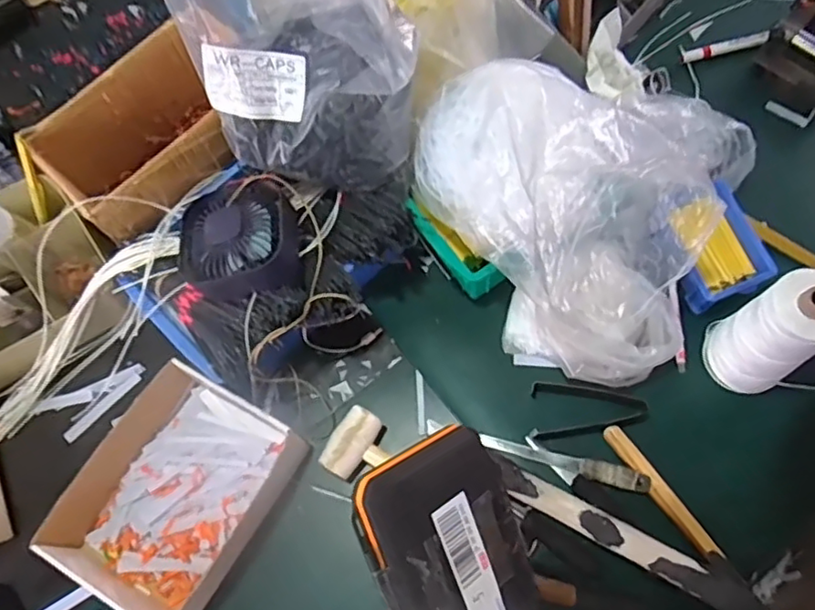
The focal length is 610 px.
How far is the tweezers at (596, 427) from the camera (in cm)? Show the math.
Opposite edges: (532, 397), (646, 402)
True span across the line of sight: about 13.5 cm
Span in pixels = sqrt((646 - 532)^2 + (402 - 397)^2) = 114 px
Distance from the camera = focal length * true span / span in pixels = 610 * 13.5 / 114 = 72.2 cm
